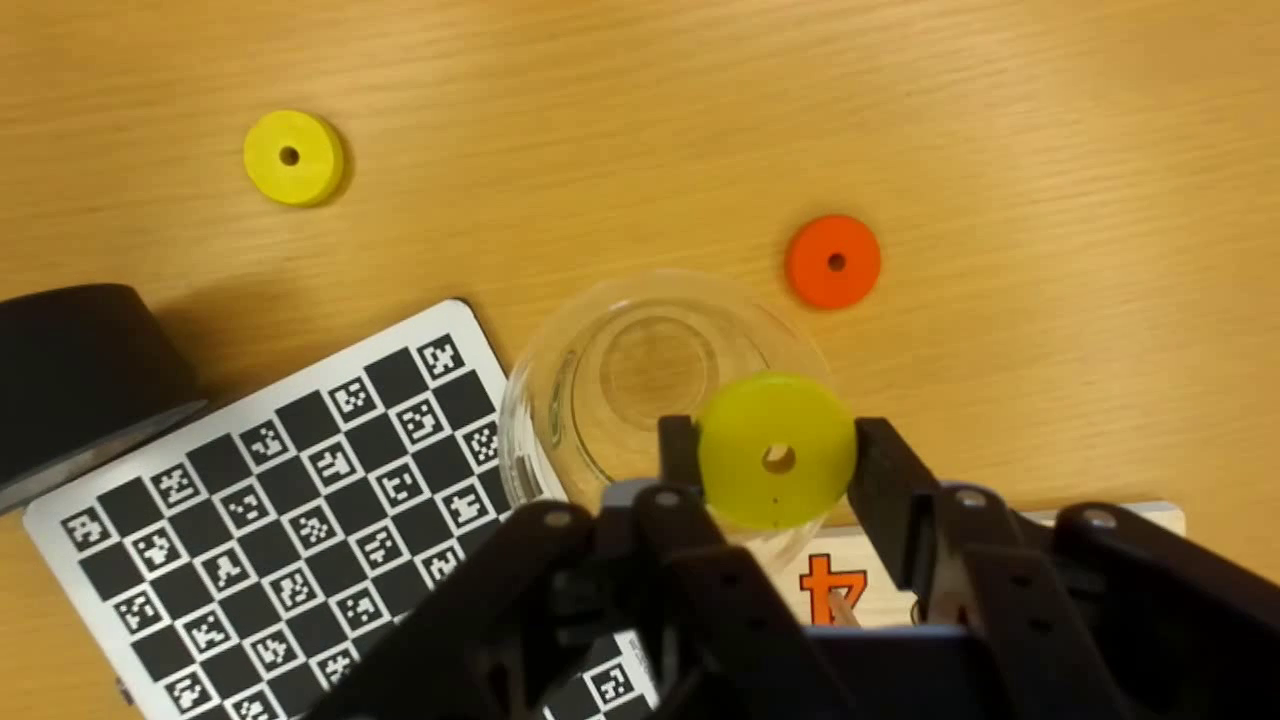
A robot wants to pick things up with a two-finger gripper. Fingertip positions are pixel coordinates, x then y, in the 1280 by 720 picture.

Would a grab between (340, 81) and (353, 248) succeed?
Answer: No

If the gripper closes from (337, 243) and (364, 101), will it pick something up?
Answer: No

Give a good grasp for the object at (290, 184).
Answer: [[290, 232], [315, 88]]

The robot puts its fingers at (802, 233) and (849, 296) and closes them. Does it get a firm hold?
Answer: No

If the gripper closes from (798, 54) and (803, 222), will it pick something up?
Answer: No

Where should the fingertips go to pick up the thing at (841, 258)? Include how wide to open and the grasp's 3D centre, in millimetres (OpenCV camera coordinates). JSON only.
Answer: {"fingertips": [[821, 331], [837, 191]], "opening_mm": 57, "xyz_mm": [76, -42, 298]}

